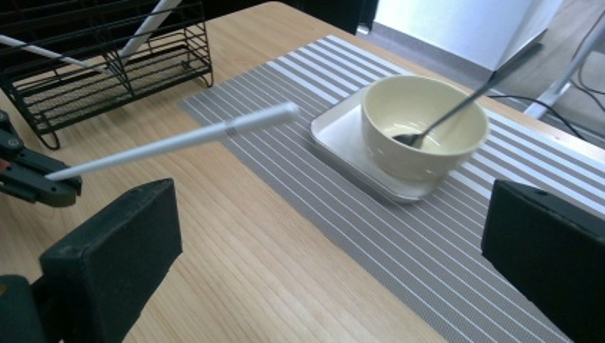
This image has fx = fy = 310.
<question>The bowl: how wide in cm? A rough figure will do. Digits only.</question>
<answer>12</answer>
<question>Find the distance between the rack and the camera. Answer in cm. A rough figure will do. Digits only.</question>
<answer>40</answer>
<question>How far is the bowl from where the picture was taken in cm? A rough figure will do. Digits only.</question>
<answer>34</answer>
